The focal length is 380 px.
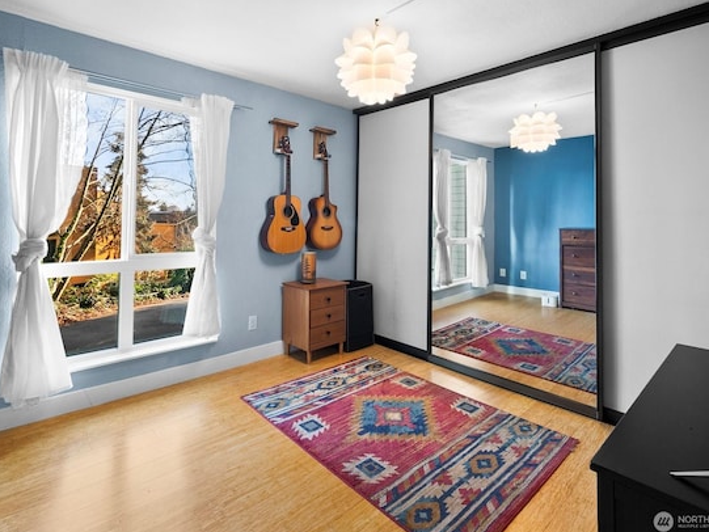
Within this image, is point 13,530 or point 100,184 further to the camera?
point 100,184

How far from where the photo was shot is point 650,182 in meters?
2.37

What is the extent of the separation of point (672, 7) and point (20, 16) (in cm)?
379

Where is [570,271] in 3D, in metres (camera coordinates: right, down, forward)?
(1.48, 0.04, 2.70)

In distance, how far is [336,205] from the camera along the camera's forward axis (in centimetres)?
392

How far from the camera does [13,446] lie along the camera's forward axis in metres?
1.98

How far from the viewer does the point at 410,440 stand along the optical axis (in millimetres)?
2189

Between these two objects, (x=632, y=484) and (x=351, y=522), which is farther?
(x=351, y=522)

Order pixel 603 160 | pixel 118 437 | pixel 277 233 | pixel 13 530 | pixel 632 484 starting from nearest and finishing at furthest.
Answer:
pixel 632 484 < pixel 13 530 < pixel 118 437 < pixel 603 160 < pixel 277 233

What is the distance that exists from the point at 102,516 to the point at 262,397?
120 centimetres

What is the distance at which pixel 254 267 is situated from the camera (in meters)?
3.33

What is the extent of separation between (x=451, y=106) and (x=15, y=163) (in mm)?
3168

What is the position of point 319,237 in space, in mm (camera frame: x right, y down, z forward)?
(-357, -276, 3666)

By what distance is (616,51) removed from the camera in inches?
98.0

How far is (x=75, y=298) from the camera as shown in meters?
2.48

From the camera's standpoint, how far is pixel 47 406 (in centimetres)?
227

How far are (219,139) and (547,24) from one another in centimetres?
238

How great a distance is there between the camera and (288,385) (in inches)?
113

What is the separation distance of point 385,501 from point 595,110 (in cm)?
263

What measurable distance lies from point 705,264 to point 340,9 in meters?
2.50

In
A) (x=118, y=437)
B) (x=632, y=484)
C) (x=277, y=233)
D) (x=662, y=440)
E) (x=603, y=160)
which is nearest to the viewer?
(x=632, y=484)

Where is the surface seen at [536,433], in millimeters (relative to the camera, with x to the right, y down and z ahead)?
(1083, 1002, 2330)

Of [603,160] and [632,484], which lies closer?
[632,484]
